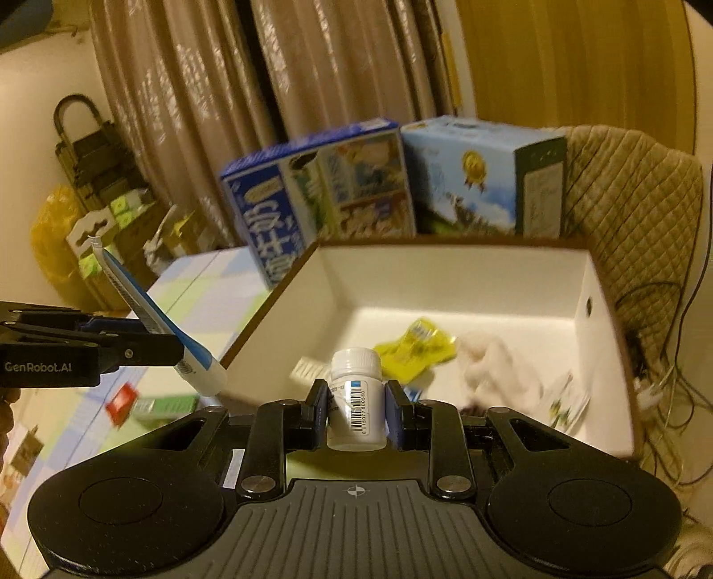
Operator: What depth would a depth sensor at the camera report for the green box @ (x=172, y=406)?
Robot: approx. 34.8 cm
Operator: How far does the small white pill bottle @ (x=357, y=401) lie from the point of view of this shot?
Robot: approx. 12.7 cm
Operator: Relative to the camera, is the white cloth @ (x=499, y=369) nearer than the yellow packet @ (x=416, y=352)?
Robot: yep
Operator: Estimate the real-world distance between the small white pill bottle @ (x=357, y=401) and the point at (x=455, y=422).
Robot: approx. 5.1 cm
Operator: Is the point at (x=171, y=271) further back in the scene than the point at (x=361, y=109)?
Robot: nope
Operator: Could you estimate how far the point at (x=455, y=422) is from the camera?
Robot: approx. 8.4 cm
